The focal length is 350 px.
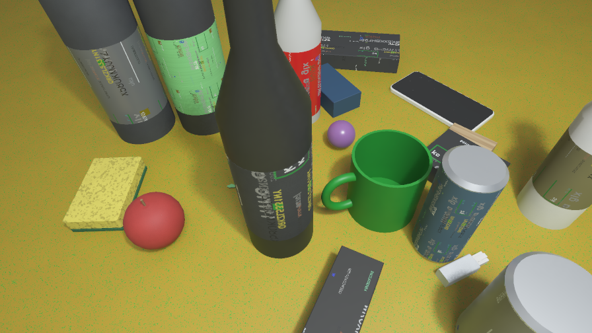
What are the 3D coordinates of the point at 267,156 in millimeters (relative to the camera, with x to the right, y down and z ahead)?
(-22, -7, 259)

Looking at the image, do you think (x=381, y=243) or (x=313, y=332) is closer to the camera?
(x=313, y=332)

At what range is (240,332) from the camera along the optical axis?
33.7cm

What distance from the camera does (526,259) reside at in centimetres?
24.5

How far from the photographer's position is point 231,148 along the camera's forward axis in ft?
0.871

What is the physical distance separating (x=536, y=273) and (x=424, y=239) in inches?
4.85

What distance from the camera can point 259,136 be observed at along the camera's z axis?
0.244 meters

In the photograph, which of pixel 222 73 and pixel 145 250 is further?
pixel 222 73

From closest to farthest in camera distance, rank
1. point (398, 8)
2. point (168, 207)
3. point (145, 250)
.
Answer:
1. point (168, 207)
2. point (145, 250)
3. point (398, 8)

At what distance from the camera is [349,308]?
12.17 inches

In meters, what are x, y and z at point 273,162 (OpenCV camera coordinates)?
(-0.017, -0.003, 0.264)

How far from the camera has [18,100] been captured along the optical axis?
60.2 cm

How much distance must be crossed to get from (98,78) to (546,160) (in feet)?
1.729

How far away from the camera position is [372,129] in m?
0.515

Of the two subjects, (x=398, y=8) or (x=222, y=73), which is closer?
(x=222, y=73)

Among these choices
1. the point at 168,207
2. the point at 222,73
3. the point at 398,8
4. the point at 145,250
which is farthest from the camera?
the point at 398,8

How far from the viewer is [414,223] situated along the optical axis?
0.407m

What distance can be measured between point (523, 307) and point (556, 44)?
62.4cm

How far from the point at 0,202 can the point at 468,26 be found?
848mm

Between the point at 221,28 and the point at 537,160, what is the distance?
2.058 ft

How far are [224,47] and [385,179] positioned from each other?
43.4 cm

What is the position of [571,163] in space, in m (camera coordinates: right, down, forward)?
(0.266, -0.003, 0.333)

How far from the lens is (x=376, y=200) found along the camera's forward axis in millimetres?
359
